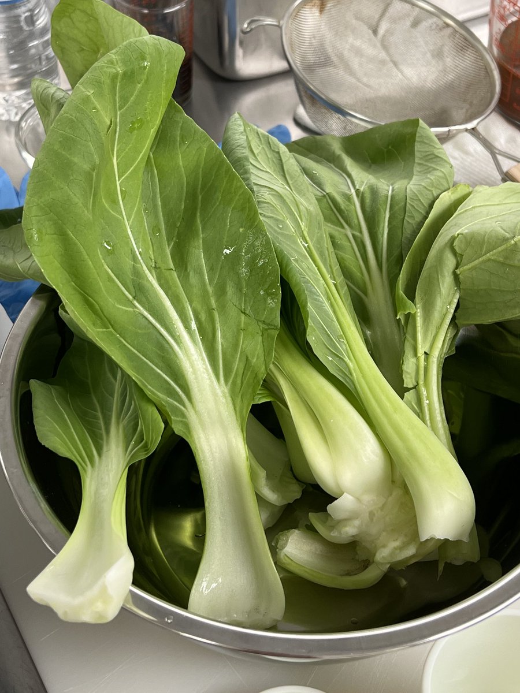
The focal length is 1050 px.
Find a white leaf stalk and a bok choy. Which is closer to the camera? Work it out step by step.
White leaf stalk: at (92, 554), depth ~ 42.2 cm
Bok choy: at (169, 290), depth ~ 47.9 cm
Comparison: 42.2 < 47.9
Closer: white leaf stalk
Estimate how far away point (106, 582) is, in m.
0.40
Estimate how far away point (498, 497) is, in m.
0.53
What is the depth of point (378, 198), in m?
0.56
